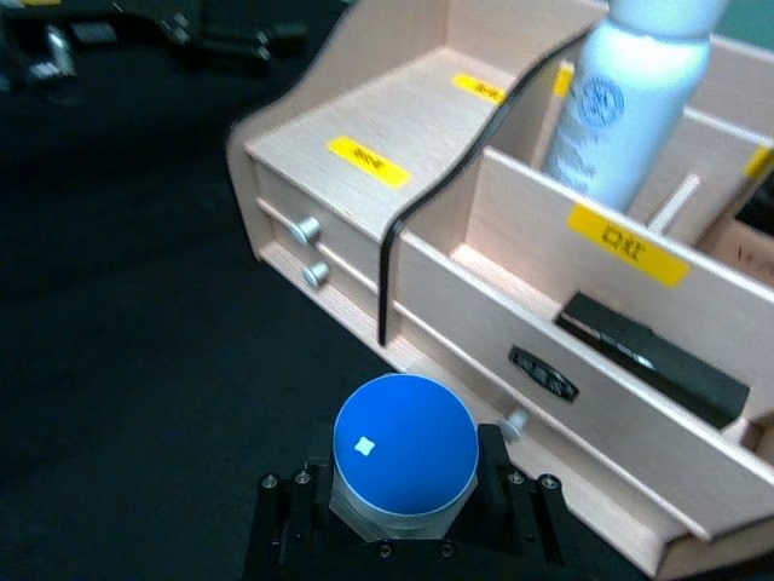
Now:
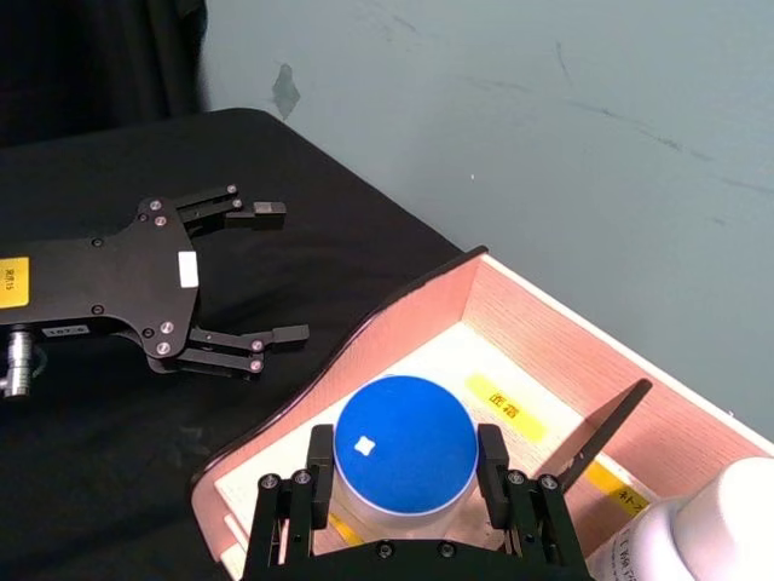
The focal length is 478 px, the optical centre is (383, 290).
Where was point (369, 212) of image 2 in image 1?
hidden
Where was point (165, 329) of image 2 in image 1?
[180, 20]
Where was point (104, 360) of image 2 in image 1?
[130, 149]
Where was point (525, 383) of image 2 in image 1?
[505, 78]
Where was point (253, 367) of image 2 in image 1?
[261, 54]
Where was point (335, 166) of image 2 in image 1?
out of view
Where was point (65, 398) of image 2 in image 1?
[104, 177]
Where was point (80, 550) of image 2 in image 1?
[143, 263]
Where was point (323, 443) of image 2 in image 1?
on the gripper
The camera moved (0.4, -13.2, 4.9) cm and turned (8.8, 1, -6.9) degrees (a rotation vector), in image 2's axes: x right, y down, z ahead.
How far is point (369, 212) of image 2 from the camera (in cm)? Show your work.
In image 1: hidden, so can't triangulate
Estimated depth ≈ 54.6 cm
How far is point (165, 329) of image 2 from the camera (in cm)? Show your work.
In image 1: (180, 20)
Lens distortion: small
Without the rotation = (180, 20) rotated by (-8.8, -1, 6.9) degrees = (213, 87)
Shift in y = 87 - 329 = -242 px
Pixels from centre = 87 - 290 = -203 px
Depth = (focal length * move down - pixels from centre * move ahead) / shift = (478 * (-13.2) - (-203) * 4.9) / (-242) = (-6309.6 - (-994.7)) / (-242) = -5314.9 / (-242) = 22.0 cm
